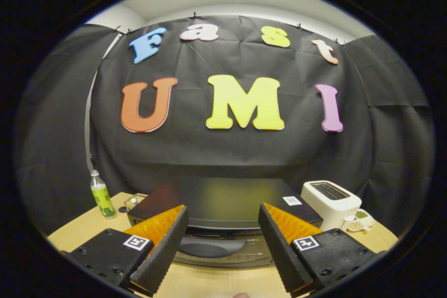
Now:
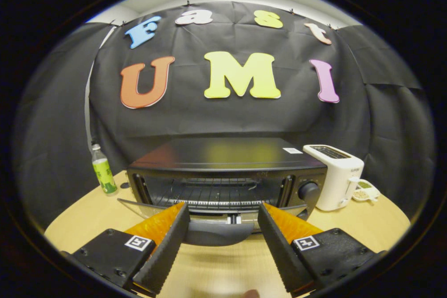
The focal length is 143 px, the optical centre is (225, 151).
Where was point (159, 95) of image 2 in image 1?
[160, 121]
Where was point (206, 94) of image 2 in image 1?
[208, 124]
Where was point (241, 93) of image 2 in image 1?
[243, 124]
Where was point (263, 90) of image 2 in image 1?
[267, 121]
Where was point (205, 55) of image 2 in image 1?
[209, 79]
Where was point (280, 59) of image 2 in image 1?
[286, 84]
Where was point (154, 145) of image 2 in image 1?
[153, 172]
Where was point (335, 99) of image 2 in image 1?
[339, 128]
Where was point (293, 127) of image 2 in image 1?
[295, 160]
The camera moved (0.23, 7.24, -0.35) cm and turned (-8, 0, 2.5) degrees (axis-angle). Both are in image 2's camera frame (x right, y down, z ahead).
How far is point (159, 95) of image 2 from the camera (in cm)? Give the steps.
In image 1: (160, 121)
Lens distortion: too large to triangulate
Depth ≈ 54.7 cm
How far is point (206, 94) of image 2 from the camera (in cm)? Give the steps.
In image 1: (208, 124)
Lens distortion: too large to triangulate
Depth ≈ 56.6 cm
